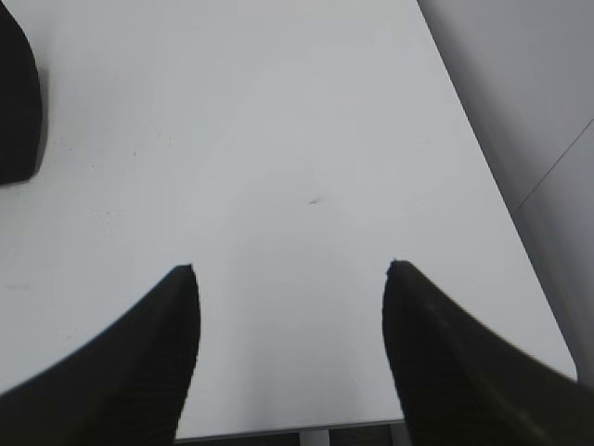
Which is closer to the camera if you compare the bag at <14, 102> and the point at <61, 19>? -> bag at <14, 102>
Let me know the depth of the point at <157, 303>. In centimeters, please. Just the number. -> 9.5
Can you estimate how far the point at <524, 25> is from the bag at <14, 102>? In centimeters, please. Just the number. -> 46.0
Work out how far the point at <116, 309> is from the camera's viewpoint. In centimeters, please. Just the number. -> 34.0
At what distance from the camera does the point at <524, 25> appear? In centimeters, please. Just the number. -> 43.3
